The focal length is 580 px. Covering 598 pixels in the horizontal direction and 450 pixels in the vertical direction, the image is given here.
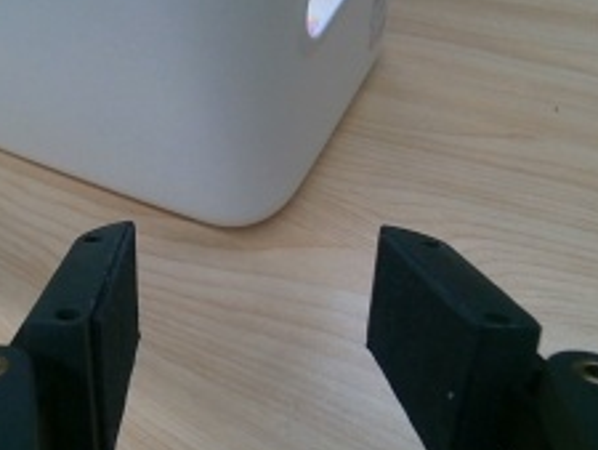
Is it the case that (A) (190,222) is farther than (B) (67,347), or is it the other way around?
(A) (190,222)

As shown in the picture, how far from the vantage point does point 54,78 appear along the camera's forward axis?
0.220 metres

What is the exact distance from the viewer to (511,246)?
269 millimetres

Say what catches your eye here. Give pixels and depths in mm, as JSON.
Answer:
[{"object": "bin", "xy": [152, 78], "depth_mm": 198}]

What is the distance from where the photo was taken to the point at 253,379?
0.236m

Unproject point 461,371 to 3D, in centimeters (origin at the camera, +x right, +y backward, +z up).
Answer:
(2.1, -8.1, -2.0)

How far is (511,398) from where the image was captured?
0.081 m

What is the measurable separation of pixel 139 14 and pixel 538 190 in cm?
19.9

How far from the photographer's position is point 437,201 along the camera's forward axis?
0.286m

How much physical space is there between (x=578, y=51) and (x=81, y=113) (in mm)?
265

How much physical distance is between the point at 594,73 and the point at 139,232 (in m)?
0.249

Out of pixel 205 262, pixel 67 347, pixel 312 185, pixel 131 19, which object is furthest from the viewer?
pixel 312 185

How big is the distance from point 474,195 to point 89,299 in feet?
0.778

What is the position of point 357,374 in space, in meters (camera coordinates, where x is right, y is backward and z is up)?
(0.023, -0.236, -0.060)

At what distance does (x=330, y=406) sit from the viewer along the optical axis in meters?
0.229

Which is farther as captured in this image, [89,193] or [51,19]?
[89,193]

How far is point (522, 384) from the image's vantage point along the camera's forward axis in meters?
0.080

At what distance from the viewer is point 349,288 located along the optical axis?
0.259m
